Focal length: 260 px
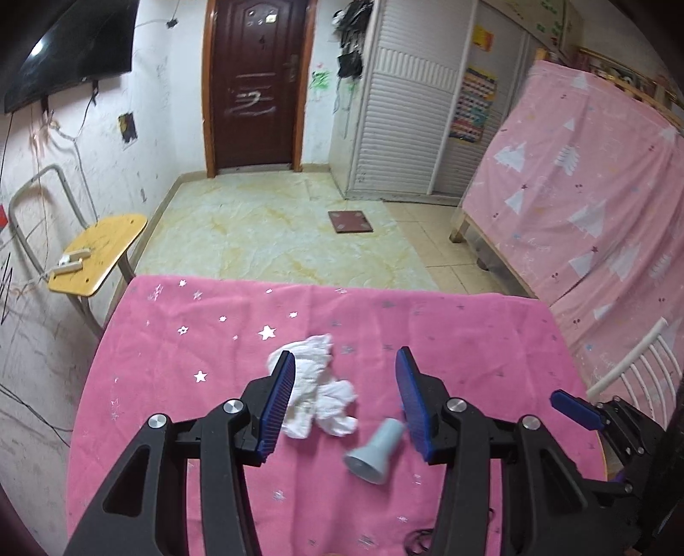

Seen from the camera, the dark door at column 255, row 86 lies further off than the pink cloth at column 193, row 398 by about 1.439 meters.
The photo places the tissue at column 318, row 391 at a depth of 0.188 meters.
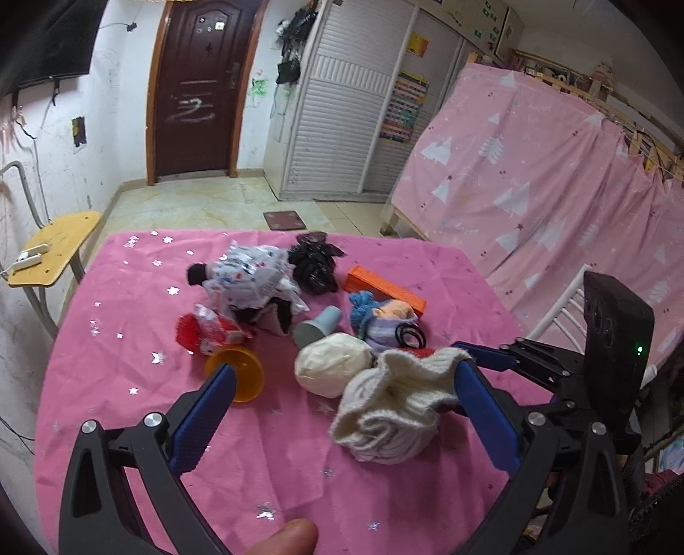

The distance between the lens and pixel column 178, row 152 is 1.791 meters.
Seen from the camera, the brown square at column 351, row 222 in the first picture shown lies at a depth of 1.775 meters.
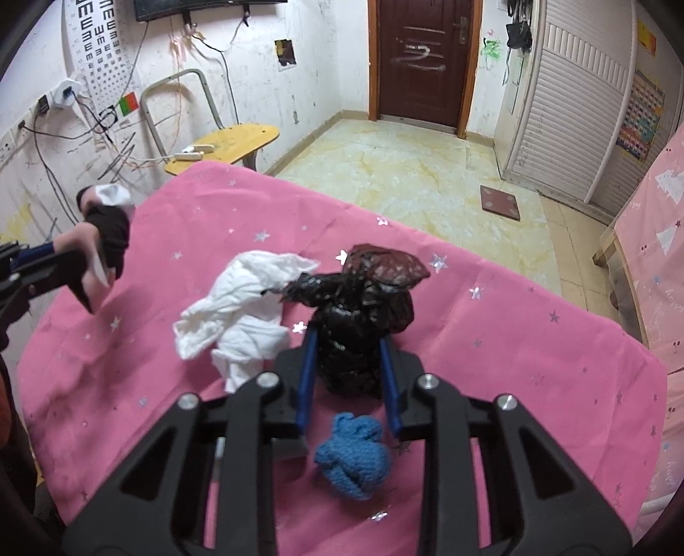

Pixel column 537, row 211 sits 1.361 meters from the camera.
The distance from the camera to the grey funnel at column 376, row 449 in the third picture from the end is 0.157 meters.
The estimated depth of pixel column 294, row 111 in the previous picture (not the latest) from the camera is 1.523 meters.
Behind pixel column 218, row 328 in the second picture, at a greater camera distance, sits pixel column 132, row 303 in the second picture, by 0.039 meters.
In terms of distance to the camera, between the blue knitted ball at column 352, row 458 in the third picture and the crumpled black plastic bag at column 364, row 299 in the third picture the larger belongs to the crumpled black plastic bag.
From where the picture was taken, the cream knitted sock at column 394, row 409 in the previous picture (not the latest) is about 0.136 meters away.
